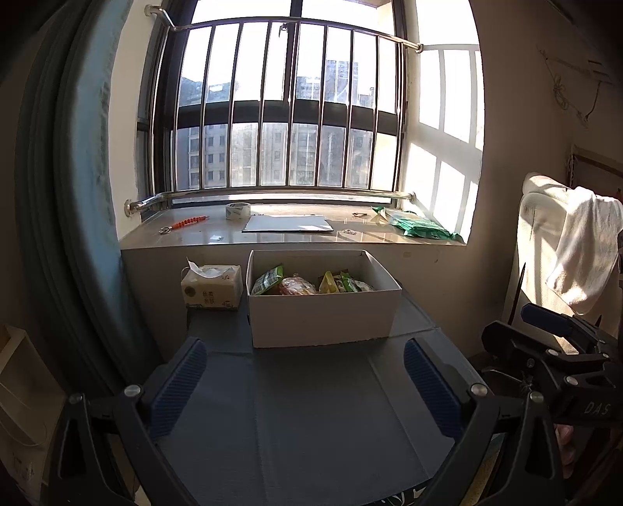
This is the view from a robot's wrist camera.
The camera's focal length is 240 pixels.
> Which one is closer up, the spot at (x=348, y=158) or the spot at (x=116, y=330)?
spot at (x=116, y=330)
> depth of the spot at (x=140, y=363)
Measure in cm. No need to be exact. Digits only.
58
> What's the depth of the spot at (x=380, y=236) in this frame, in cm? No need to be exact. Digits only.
73
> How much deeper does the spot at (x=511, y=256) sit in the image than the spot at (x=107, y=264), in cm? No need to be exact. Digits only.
31
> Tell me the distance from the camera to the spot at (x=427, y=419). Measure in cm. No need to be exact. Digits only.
29
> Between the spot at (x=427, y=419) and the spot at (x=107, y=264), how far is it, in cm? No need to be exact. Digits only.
78
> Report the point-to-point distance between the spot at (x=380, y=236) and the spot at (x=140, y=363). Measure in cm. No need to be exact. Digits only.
88
